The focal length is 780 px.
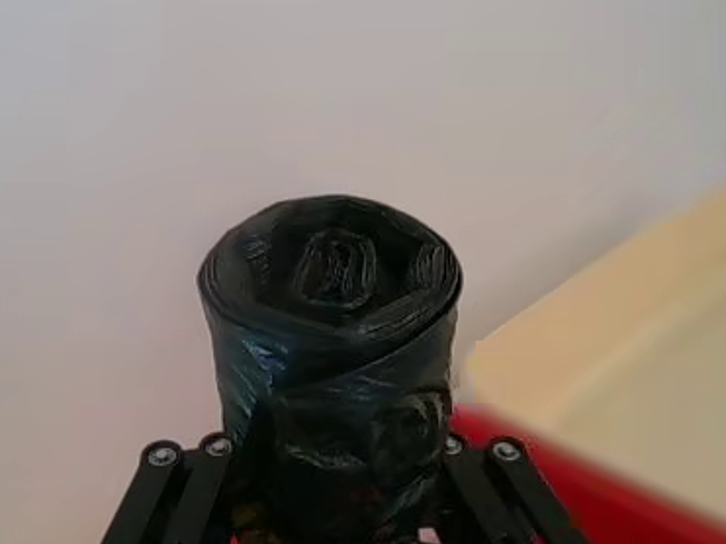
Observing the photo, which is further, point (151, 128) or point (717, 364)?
point (717, 364)

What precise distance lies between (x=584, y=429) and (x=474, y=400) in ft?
0.368

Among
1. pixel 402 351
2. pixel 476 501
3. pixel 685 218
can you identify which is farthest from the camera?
pixel 685 218

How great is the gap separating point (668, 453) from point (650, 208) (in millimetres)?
277

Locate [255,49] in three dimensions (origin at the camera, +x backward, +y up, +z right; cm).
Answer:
(-42.4, 12.0, -5.9)

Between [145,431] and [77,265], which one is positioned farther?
[145,431]

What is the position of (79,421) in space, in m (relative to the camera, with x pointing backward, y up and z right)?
(-0.404, -0.081, -0.153)

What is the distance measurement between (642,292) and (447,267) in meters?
0.468

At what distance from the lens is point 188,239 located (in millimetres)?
422

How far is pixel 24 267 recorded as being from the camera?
0.371m

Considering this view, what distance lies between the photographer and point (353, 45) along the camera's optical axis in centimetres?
46.1

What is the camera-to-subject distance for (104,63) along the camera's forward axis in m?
0.376

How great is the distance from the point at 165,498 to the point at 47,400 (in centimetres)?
28.5

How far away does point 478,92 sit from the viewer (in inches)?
20.77

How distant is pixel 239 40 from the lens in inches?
16.42

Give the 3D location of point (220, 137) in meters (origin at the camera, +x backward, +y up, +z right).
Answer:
(-0.421, 0.072, -0.078)

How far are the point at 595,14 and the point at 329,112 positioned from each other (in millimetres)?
242

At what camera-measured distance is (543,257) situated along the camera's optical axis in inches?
23.82

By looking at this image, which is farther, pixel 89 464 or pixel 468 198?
pixel 468 198

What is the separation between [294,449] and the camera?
4.94 inches

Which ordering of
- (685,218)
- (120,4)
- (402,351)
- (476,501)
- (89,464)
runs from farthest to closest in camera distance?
(685,218) > (89,464) > (120,4) > (476,501) > (402,351)

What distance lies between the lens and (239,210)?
1.434 feet

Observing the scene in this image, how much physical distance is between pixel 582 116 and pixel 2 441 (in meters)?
0.457
